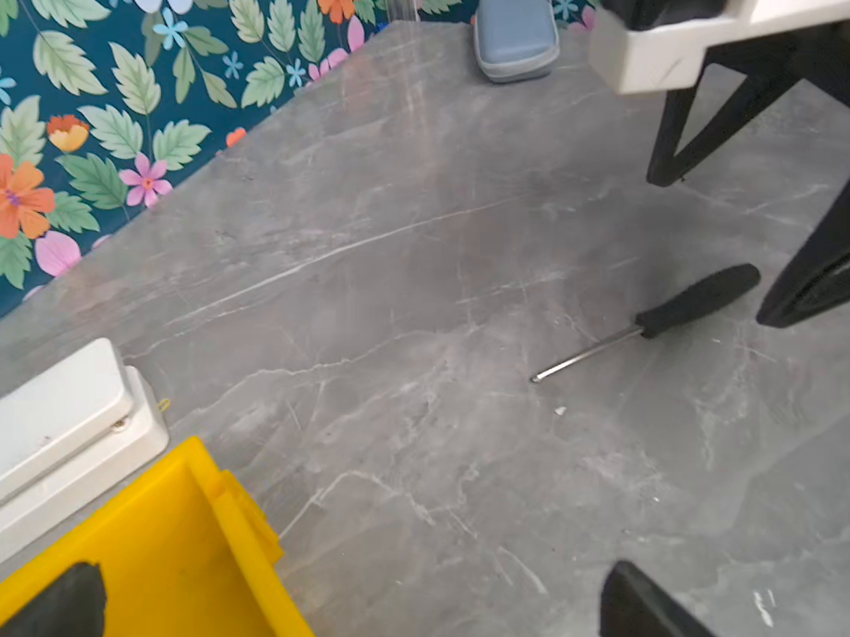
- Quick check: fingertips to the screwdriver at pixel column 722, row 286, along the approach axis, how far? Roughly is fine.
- 0.21 m.
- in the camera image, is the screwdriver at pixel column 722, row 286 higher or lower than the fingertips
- Higher.
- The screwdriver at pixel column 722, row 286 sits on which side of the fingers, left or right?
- Right.
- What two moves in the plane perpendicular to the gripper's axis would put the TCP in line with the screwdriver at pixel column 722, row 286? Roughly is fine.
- 0.23 m right; 0.04 m down.
